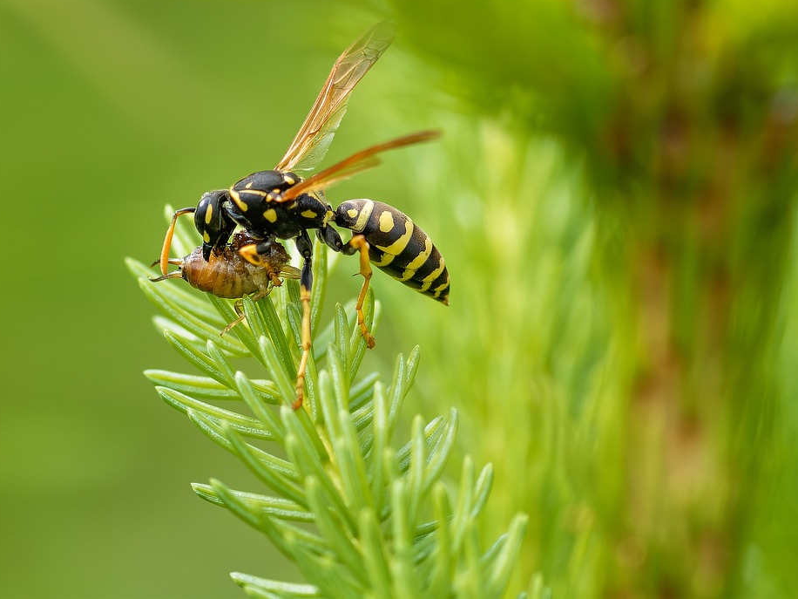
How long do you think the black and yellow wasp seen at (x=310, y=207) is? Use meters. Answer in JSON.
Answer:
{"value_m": 0.023}
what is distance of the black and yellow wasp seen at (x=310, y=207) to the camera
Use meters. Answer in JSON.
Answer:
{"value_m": 0.091}
